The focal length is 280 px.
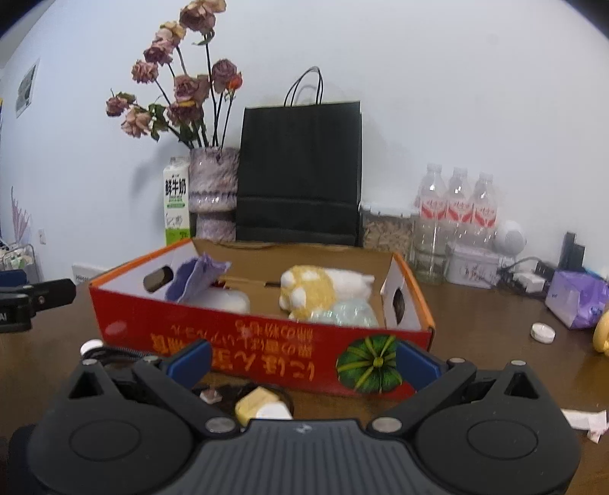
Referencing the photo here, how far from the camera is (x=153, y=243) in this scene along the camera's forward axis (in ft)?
2.717

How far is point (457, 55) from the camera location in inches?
17.50

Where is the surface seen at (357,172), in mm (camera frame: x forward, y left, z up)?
(501, -99, 192)

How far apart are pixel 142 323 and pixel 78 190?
1.102 m

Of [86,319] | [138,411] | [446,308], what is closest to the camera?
[138,411]

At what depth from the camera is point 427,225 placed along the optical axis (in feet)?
1.686

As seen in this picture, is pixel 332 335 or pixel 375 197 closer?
pixel 332 335

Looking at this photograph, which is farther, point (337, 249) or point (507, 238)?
point (507, 238)

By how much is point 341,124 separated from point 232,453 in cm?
54.7

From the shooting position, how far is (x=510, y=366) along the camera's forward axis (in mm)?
75

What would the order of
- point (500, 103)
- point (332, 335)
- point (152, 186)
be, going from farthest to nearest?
point (152, 186)
point (500, 103)
point (332, 335)

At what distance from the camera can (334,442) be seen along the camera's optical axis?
51 millimetres

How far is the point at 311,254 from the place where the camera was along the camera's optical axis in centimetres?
42.2

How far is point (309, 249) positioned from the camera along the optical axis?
1.378 feet

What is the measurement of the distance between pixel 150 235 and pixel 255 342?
789mm

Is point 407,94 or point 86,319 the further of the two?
point 407,94

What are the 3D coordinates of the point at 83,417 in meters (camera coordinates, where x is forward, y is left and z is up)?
(0.045, 0.052, -0.034)

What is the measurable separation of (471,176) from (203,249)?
1.936ft

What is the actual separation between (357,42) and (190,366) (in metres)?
0.734

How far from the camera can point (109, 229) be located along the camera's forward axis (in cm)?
87.4

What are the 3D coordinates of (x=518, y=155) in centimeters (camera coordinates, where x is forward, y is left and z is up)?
(48.6, -50.9, 28.5)

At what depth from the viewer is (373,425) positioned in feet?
0.184

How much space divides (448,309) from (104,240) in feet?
3.728
